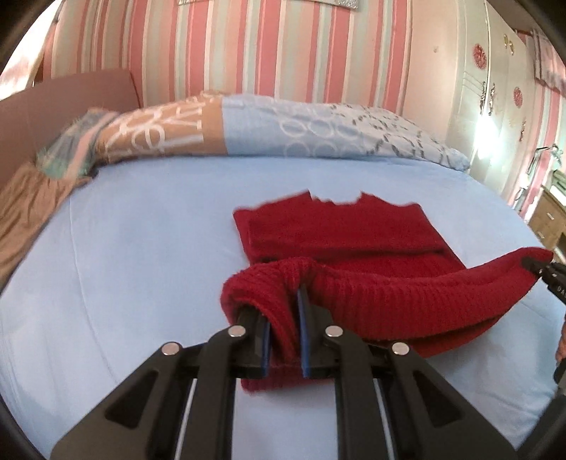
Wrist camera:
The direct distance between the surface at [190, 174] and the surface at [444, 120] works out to 155.5 centimeters.
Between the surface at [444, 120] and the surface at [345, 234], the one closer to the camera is the surface at [345, 234].
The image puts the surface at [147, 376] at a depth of 4.9 centimeters.
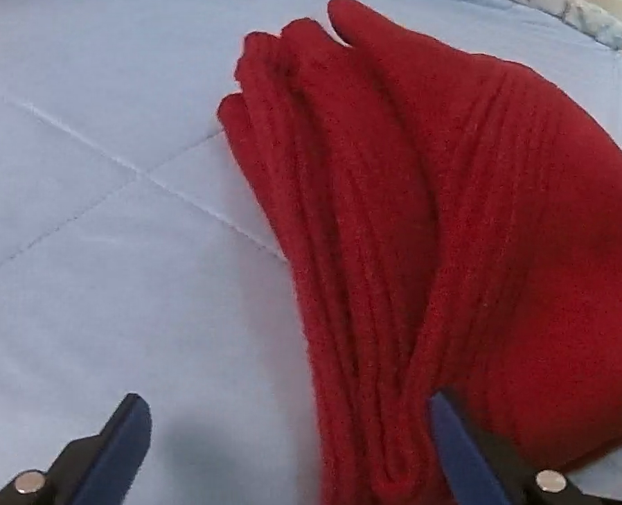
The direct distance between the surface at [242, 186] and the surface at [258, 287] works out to 7.3 centimeters.
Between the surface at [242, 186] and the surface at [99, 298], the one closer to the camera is the surface at [99, 298].
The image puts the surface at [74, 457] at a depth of 7.7 centimeters.
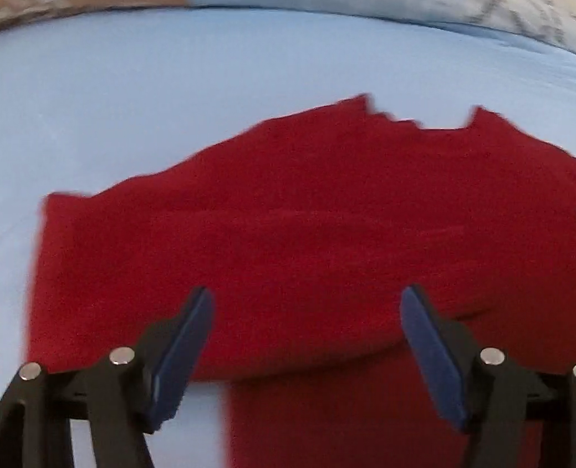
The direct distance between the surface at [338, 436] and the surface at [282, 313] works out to 7.0 centimeters.
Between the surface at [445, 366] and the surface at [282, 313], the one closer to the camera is the surface at [445, 366].
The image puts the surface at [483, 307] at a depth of 18.8 centimeters.
